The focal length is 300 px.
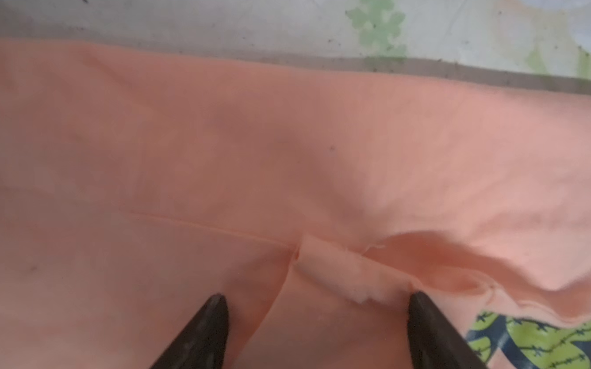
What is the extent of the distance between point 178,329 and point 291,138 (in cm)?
6.9

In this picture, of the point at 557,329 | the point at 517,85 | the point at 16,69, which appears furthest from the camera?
the point at 557,329

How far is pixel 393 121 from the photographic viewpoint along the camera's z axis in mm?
101

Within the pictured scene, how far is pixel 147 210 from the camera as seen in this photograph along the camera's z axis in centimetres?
10.2

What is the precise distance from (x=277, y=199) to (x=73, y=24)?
8.3 cm

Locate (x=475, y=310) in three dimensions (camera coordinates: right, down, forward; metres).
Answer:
(0.064, 0.041, 0.106)

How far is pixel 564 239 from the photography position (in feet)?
0.373

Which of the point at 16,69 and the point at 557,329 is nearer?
the point at 16,69

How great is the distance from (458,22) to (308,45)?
0.060m

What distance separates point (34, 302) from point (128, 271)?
1.11 inches

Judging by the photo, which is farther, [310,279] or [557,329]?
[557,329]

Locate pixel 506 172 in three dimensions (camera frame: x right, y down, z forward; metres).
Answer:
(0.079, -0.004, 0.105)

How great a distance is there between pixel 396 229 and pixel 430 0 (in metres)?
0.082

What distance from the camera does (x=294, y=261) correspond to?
10.3 centimetres

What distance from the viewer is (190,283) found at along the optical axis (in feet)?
0.348

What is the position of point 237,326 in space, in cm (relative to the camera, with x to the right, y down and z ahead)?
(-1.9, 4.3, 10.8)

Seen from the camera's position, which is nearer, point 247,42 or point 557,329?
point 247,42

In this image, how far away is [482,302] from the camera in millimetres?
105

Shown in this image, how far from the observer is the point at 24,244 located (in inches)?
3.98

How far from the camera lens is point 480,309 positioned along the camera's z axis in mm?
106

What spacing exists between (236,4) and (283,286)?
0.090 meters

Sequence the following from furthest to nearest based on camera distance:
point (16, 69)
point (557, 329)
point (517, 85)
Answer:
1. point (557, 329)
2. point (517, 85)
3. point (16, 69)

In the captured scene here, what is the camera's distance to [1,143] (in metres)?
0.096
